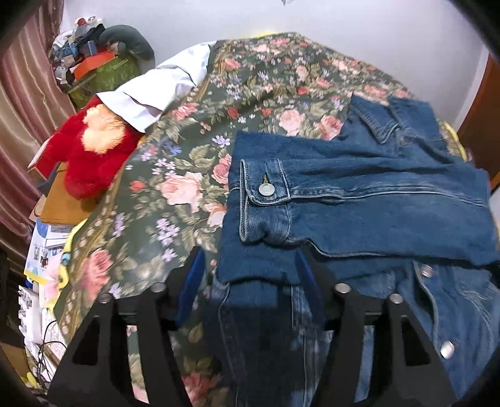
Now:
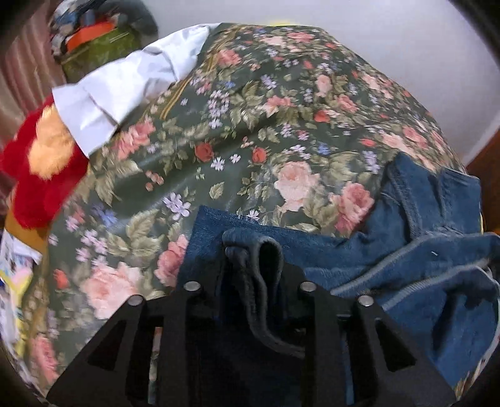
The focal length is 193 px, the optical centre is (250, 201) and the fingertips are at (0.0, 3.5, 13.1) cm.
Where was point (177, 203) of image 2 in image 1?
[221, 140]
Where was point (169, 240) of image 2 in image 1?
[219, 158]
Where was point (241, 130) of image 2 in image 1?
[252, 101]
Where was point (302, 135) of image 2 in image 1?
[291, 101]
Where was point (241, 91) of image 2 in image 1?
[246, 83]
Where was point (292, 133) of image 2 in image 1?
[284, 101]
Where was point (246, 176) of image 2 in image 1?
[261, 123]
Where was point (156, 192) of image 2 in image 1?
[206, 135]
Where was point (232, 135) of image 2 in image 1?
[248, 103]
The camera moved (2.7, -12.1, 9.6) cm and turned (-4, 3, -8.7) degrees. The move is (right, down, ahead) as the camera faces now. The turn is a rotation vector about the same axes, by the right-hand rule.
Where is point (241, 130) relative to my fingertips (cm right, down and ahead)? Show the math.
In image 1: (252, 101)
Lens distortion: too large to triangulate
Depth by eye ≈ 20.2 cm
Right of the camera ≈ -1.0 cm
Down from the camera ≈ -7.8 cm
From the fingertips = (right, down, depth) − fingertips = (-1.0, -7.8, 20.2) − (0.0, 3.5, 13.1) = (-1.0, -11.3, 7.1) cm
Between the fingers? no
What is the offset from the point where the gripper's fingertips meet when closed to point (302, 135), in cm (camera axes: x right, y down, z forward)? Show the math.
In image 1: (291, 101)
Lens distortion: too large to triangulate
Depth by eye ≈ 22.5 cm
Right of the camera ≈ 6.6 cm
Down from the camera ≈ -8.2 cm
From the fingertips = (right, down, depth) − fingertips = (6.6, -8.2, 22.5) − (0.0, 3.5, 13.1) = (6.6, -11.7, 9.4) cm
Between the fingers? no
